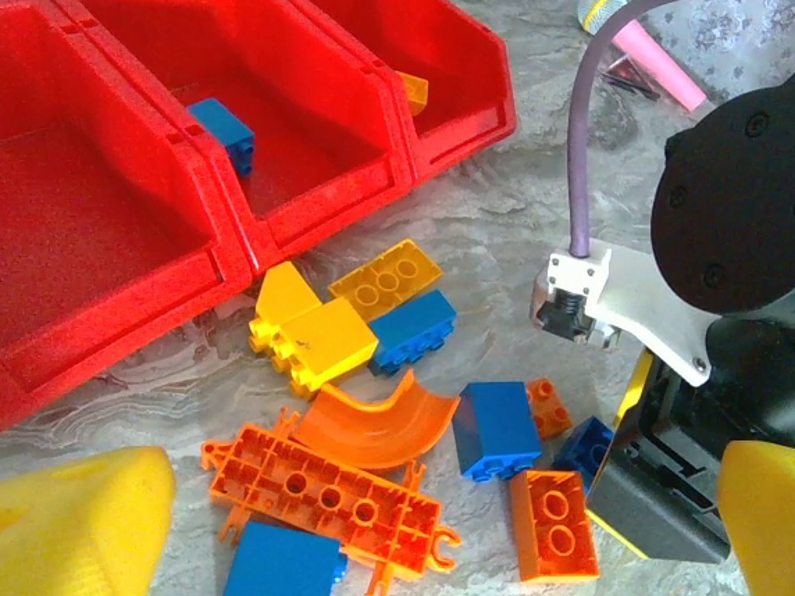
Are the jaws located right of the blue brick at (494,429) in this frame? -> No
Keeping the camera still, which direction would the orange lego at (549,416) have to move to be centred left-to-right in the image? Answer left or right. -> Left
